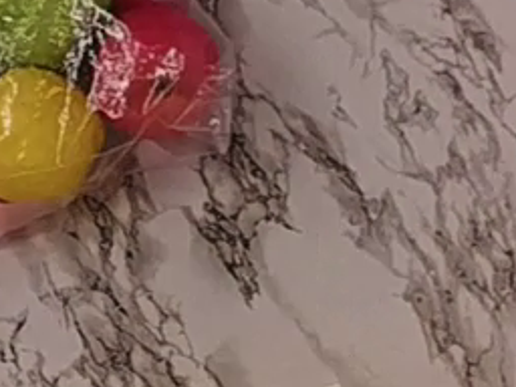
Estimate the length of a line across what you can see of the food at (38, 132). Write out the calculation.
True span ≈ 6.9 cm
Opposite edges: (4, 197), (64, 83)
Span in pixels = sqrt((64 - 4)^2 + (197 - 83)^2) = 129 px
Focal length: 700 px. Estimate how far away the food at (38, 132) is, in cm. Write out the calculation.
Depth = focal length * true span / span in pixels = 700 * 6.9 / 129 = 37.4 cm
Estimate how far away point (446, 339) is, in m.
0.425
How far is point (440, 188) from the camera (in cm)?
47.3
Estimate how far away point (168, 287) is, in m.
0.405
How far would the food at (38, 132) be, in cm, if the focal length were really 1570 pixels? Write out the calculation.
Depth = focal length * true span / span in pixels = 1570 * 6.9 / 129 = 84.0 cm
